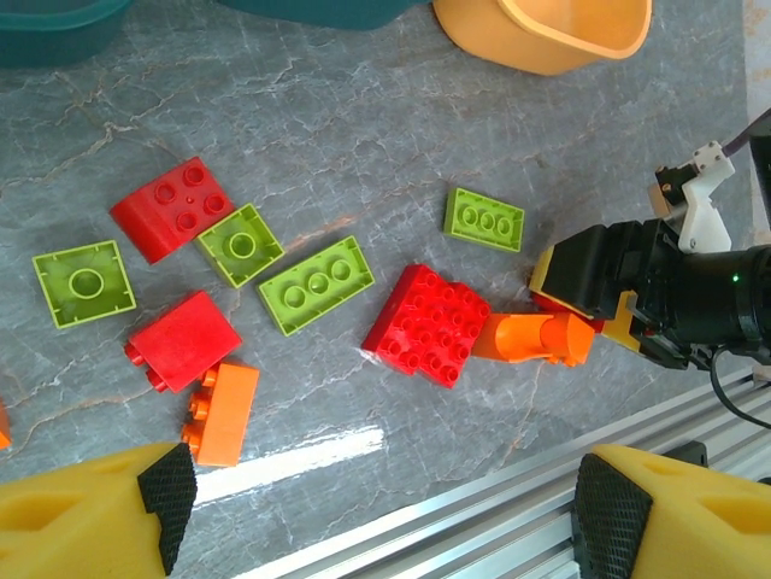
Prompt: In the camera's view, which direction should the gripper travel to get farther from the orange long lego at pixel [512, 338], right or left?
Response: left

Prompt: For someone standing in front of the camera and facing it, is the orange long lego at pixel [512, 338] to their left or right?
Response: left

